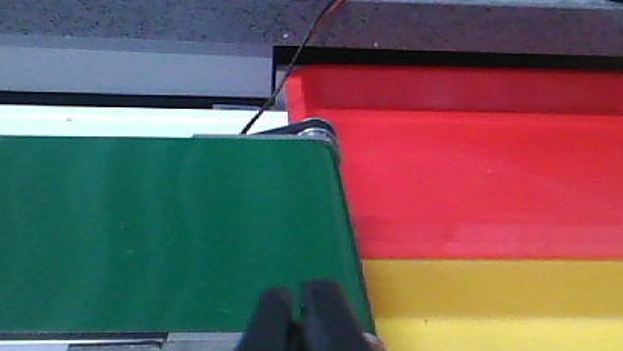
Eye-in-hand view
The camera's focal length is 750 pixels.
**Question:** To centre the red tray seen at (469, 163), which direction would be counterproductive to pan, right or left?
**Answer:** left

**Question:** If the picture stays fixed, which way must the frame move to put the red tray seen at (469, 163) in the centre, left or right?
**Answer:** right

